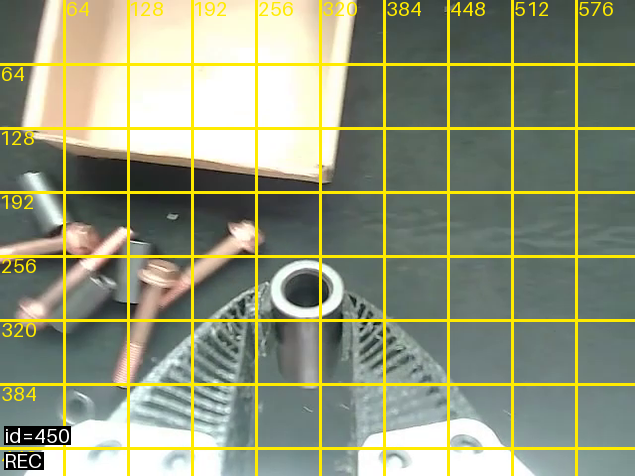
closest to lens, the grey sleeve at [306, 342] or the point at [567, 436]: The grey sleeve at [306, 342].
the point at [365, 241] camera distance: 272 millimeters.
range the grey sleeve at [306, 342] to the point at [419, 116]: 198 millimeters.
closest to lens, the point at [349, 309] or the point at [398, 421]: The point at [398, 421].
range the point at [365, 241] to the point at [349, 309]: 156 millimeters.
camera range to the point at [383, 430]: 81 millimeters.
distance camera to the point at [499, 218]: 268 millimeters.
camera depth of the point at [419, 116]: 277 millimeters.
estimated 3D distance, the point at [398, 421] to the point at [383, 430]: 4 millimeters.
